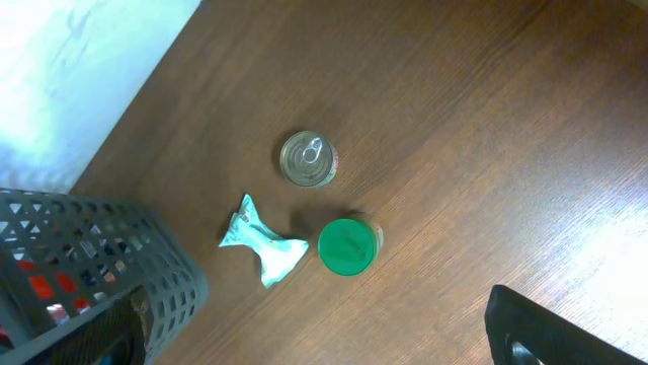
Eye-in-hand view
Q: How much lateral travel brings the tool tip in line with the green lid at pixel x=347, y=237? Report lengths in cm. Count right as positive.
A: 2.9
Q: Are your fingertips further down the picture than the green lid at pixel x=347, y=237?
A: yes
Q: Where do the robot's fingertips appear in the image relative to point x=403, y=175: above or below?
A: below
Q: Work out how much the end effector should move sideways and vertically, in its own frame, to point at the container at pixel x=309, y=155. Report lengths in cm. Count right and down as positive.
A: (-1.8, 8.1)
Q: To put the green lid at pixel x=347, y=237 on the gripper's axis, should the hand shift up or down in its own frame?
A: down
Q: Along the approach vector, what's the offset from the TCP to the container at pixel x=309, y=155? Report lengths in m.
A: 0.345
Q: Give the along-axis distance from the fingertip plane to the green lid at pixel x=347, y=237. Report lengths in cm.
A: 24.1
